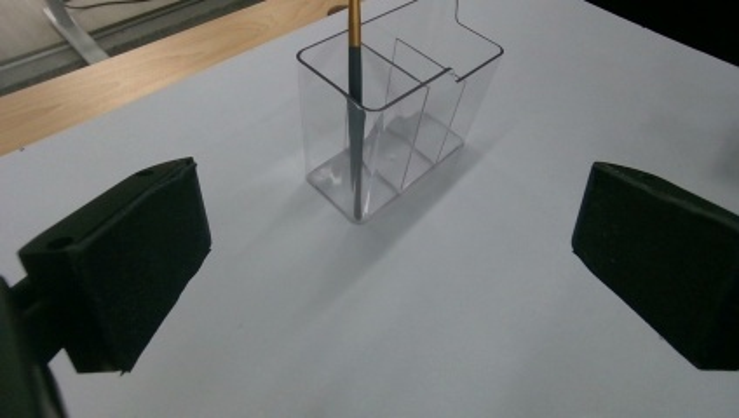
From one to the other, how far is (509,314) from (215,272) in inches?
7.20

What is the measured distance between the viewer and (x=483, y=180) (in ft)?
0.965

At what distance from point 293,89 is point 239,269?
0.584 feet

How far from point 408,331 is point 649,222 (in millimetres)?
168

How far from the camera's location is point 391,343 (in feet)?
0.710

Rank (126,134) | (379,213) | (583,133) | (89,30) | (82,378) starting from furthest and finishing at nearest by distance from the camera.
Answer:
(89,30) > (583,133) > (126,134) > (379,213) > (82,378)

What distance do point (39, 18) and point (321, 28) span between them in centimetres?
166.0

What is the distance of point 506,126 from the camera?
13.11 inches

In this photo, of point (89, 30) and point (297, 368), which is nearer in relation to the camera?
point (297, 368)

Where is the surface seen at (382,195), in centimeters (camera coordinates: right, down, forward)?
(0.9, -0.9, 25.6)

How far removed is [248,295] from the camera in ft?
0.739

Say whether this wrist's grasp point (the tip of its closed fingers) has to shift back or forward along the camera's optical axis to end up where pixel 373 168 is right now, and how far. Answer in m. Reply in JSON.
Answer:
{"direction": "forward", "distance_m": 0.109}

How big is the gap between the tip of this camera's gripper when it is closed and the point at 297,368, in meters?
0.140

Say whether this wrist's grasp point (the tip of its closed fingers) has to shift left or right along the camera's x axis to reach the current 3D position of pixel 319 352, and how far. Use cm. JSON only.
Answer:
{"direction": "left", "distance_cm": 3.2}

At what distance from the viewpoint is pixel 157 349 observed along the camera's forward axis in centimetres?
20.3

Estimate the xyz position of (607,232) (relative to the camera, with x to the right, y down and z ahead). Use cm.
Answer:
(5.1, 0.5, 8.1)

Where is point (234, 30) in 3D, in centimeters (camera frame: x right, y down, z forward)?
(-14.9, -19.8, 41.6)

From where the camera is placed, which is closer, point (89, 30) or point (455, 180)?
point (455, 180)

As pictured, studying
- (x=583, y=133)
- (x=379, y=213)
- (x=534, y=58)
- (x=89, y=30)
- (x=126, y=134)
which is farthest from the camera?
(x=89, y=30)

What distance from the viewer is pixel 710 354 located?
0.206ft

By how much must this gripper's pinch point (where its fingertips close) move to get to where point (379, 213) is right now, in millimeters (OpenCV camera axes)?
(2, 8, 161)

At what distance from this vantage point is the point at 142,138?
0.289 metres

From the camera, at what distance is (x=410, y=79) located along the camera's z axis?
209 millimetres

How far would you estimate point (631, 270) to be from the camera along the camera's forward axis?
75 mm

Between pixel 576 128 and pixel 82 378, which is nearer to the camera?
pixel 82 378

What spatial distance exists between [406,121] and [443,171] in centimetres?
10.0

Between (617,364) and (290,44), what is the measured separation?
37.4 centimetres
